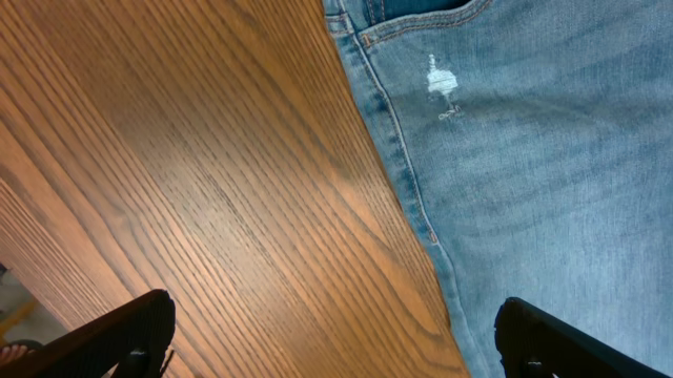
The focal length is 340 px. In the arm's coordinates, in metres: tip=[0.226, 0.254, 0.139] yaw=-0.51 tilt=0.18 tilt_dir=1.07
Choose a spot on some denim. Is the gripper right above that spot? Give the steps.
Denim: at (512, 90)
Where the gripper would land: (336, 179)
Offset right in the image ≈ 0.110 m
Offset up in the image ≈ 0.062 m
Image right, in the arm's axes = (cos(yaw), sin(yaw)) = (cos(-0.51), sin(-0.51)) = (0.873, -0.488)
Image up, in the arm's axes = (-sin(yaw), cos(yaw)) = (0.488, 0.873)
Move = offset right * image right + offset up * image up = 0.110 * (0.873, -0.488) + 0.062 * (0.488, 0.873) = (0.126, 0.000) m
New position = tip + move = (0.226, 0.254) + (0.126, 0.000) = (0.352, 0.254) m
Distance to move = sqrt(0.126^2 + 0.000^2) = 0.126 m
Lined up (within 0.02 m)? 0.126 >= 0.02, so no
